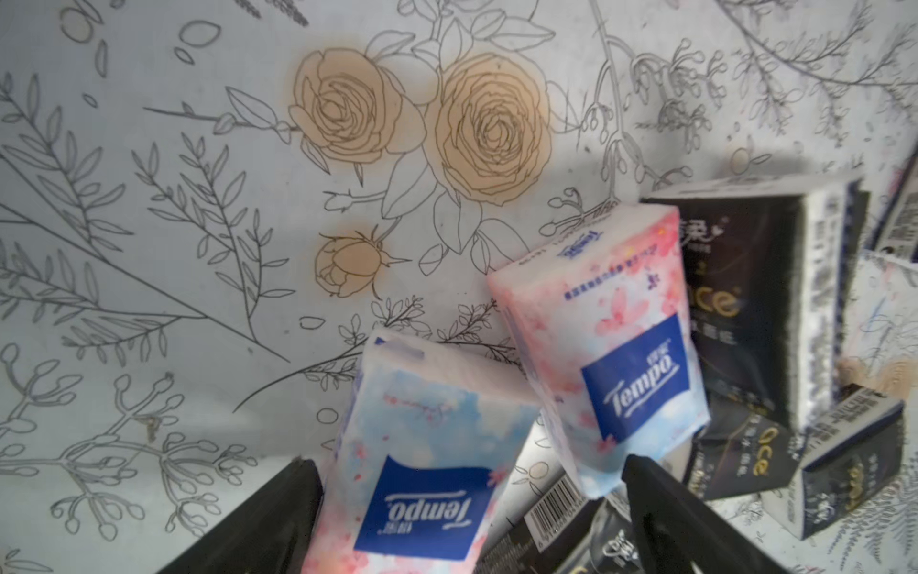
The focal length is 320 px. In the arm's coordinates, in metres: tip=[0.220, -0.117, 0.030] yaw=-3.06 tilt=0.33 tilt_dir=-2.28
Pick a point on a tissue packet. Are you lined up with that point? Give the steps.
Tissue packet: at (444, 407)
Going straight down, the gripper lands at: (464, 472)
Error right in the image ≈ -0.006 m
Error up in the image ≈ 0.024 m
Image right, in the arm's axes = (cos(yaw), sin(yaw)) = (cos(-3.06), sin(-3.06)) = (-0.997, -0.082)
Image up, in the arm's axes = (-sin(yaw), cos(yaw)) = (0.082, -0.997)
Move = error right × image right + error up × image up = -0.006 × (-0.997, -0.082) + 0.024 × (0.082, -0.997) = (0.008, -0.023) m
Goal = tip + move = (0.220, -0.117) + (0.008, -0.023) = (0.228, -0.140) m
Distance to move = √(0.008² + (-0.023)²) = 0.024 m
Lined up (within 0.02 m)? 0.024 ≥ 0.02, so no
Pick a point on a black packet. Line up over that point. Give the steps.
Black packet: at (747, 451)
Going straight down, the gripper lands at: (464, 472)
Error right in the image ≈ 0.113 m
Error up in the image ≈ -0.015 m, ignoring height (the point only appears above the landing spot because of the viewpoint)
Image right, in the arm's axes = (cos(yaw), sin(yaw)) = (cos(-3.06), sin(-3.06)) = (-0.997, -0.082)
Image up, in the arm's axes = (-sin(yaw), cos(yaw)) = (0.082, -0.997)
Move = error right × image right + error up × image up = 0.113 × (-0.997, -0.082) + (-0.015) × (0.082, -0.997) = (-0.114, 0.006) m
Goal = tip + move = (0.220, -0.117) + (-0.114, 0.006) = (0.106, -0.111) m
Distance to move = √((-0.114)² + 0.006²) = 0.114 m
Lined up before moving (within 0.02 m)? 0.114 ≥ 0.02, so no
